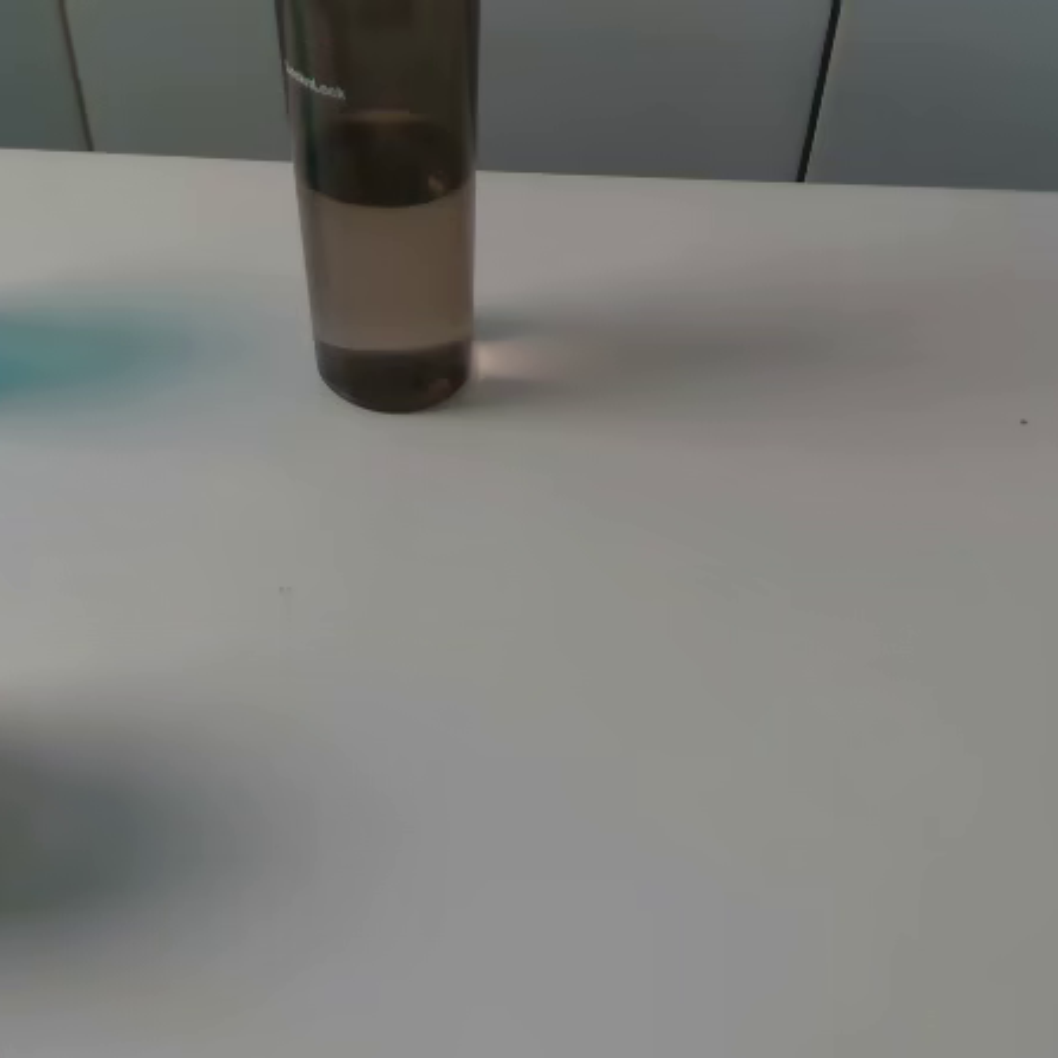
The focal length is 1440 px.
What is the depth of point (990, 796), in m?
0.435
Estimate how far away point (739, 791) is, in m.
0.432
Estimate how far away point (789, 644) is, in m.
0.473
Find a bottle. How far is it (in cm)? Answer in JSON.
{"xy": [382, 72], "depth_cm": 44.3}
